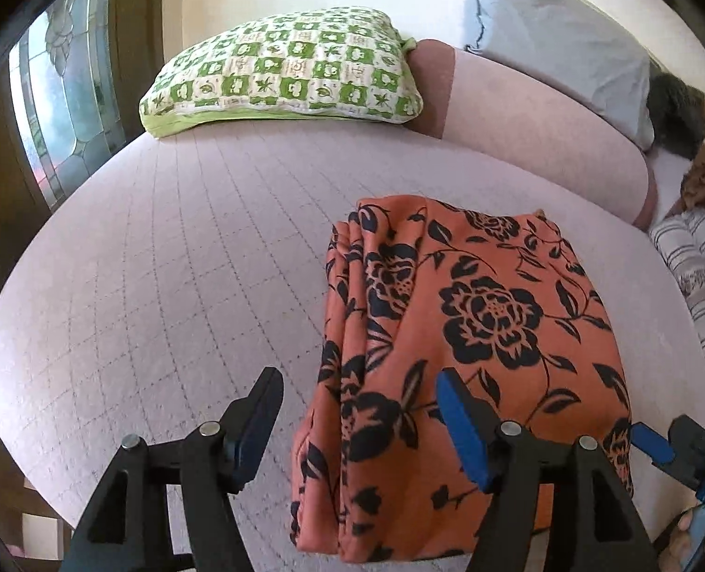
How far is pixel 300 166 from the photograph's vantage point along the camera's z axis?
1.094 feet

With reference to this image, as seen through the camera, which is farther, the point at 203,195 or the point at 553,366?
the point at 203,195

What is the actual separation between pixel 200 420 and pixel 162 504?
0.292 ft

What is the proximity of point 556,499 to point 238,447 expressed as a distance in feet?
0.31

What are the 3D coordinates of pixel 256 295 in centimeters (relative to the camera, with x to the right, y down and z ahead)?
(-6.9, 0.6, 19.7)

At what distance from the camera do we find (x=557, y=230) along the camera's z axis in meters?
0.26

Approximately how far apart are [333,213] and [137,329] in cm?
20.3

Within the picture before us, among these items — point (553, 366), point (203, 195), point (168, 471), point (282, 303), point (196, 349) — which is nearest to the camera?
point (168, 471)

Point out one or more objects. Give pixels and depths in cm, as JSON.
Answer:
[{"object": "orange flowered cloth", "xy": [476, 314], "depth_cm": 15.8}, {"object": "pink bed", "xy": [173, 276], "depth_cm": 19.8}]

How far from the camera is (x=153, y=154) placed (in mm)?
346

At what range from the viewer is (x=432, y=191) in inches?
13.23

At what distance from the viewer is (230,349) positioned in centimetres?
16.6

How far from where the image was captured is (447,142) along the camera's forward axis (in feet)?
1.63

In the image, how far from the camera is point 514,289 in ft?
0.58

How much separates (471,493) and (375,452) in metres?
0.05

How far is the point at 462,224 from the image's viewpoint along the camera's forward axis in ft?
0.74

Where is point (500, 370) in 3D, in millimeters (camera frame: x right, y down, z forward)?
(81, 46, 137)

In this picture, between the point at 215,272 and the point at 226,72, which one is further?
the point at 226,72
